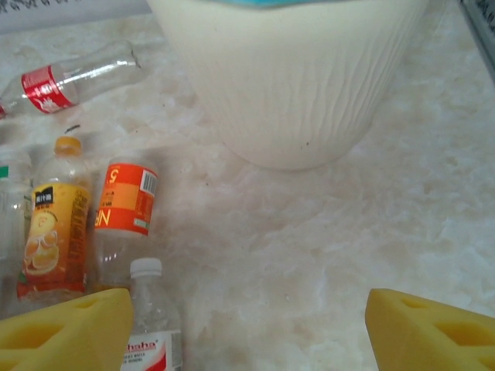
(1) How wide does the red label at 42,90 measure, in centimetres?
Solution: 4 centimetres
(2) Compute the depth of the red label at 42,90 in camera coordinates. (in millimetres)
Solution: 427 millimetres
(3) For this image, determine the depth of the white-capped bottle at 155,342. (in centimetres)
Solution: 26 centimetres
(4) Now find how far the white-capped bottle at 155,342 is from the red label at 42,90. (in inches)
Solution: 15 inches
